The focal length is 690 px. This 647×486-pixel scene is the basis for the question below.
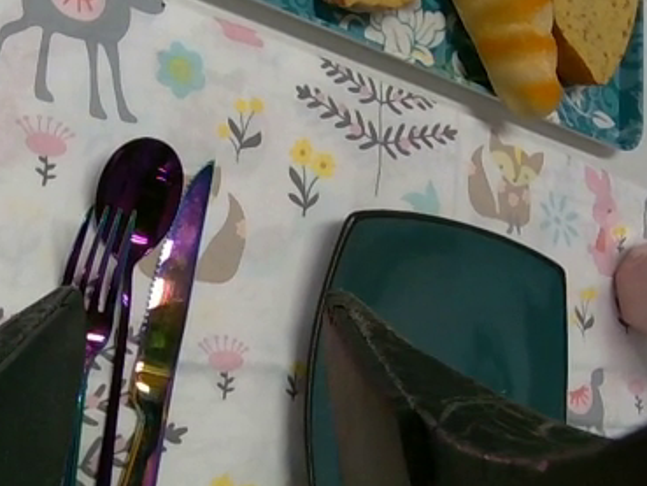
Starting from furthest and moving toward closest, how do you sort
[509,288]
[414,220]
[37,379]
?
[509,288] → [414,220] → [37,379]

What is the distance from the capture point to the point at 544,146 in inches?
18.93

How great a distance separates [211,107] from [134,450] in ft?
0.541

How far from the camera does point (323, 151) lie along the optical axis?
0.373 meters

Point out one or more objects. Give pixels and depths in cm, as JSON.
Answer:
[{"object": "croissant", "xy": [504, 11], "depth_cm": 41.4}, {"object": "dark teal square plate", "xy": [451, 309], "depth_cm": 38.6}, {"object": "cutlery", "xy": [153, 379], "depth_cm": 30.1}]

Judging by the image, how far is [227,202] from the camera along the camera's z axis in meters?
0.335

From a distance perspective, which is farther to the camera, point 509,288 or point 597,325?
point 597,325

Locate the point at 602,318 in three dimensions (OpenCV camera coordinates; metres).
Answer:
(0.187, 0.051, 0.496)

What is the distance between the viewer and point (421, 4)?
426 mm

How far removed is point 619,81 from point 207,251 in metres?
0.367

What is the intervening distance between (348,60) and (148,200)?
0.520 ft

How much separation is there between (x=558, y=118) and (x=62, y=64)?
33.7 cm

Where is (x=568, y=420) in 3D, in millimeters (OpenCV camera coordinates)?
(152, 111, 459)

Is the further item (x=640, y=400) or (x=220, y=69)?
(x=640, y=400)

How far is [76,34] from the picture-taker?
0.298 meters

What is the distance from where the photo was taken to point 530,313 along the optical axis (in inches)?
16.59

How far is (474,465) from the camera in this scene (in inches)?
2.39

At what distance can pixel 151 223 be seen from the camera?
29.1 cm
